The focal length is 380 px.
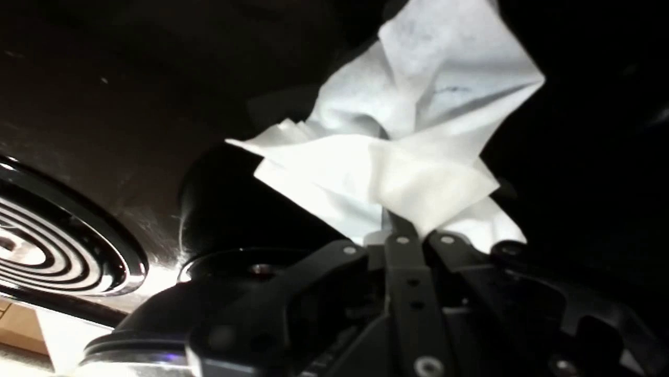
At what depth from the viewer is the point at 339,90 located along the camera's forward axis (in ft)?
0.48

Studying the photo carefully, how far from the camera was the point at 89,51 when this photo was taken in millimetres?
152

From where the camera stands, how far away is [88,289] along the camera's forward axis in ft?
1.09

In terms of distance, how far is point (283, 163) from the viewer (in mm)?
157

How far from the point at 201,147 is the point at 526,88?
0.14 m

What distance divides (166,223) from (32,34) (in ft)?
0.41

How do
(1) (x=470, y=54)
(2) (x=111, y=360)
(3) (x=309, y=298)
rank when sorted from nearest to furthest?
(3) (x=309, y=298) → (1) (x=470, y=54) → (2) (x=111, y=360)

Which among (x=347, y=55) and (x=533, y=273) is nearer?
(x=533, y=273)

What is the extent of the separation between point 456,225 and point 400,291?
59mm

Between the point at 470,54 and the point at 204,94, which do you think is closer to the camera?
the point at 470,54

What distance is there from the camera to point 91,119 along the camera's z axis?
18.2 centimetres

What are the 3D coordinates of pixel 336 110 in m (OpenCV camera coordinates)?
(0.000, -0.031, 0.150)

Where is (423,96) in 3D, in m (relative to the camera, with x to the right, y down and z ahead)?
(0.031, -0.033, 0.138)

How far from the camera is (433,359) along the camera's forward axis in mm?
71

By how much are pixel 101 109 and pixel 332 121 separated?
0.360 ft

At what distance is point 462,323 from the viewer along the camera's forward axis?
0.09m

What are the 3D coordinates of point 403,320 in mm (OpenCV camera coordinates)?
(14, 28, 82)

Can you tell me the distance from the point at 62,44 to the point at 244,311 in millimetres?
136

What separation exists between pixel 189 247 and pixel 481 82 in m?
0.21

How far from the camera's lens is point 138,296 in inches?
13.67

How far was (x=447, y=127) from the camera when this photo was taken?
0.454 ft

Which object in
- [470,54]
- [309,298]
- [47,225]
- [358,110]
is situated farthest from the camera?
[47,225]

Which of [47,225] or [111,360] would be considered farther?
[47,225]
